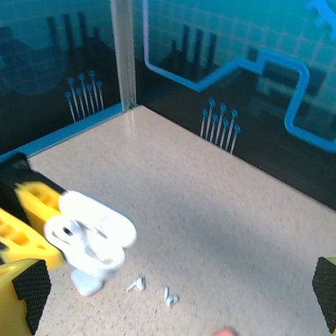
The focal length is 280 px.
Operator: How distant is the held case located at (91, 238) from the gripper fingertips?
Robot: The gap is 12.3 centimetres.
